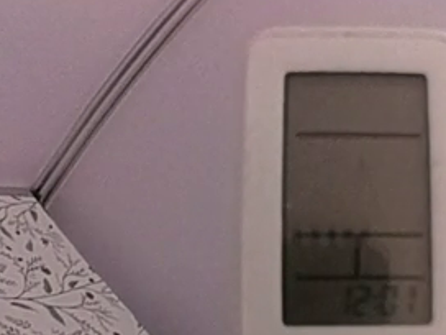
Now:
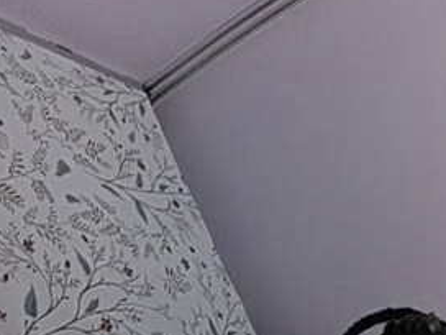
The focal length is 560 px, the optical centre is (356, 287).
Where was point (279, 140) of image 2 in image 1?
[169, 202]
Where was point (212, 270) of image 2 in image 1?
out of view
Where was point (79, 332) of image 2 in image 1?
out of view
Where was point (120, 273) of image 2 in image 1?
out of view
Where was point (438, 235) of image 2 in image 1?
hidden
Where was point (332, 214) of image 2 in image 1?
[238, 257]
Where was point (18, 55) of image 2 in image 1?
out of view
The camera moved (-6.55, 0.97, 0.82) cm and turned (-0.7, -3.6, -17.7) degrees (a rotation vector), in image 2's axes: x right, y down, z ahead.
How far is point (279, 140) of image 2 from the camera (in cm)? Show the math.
In image 1: (169, 202)
Lens distortion: too large to triangulate
Depth by eye ≈ 83.4 cm
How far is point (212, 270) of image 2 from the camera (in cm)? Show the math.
In image 1: out of view, so can't triangulate
Depth by eye ≈ 75.4 cm
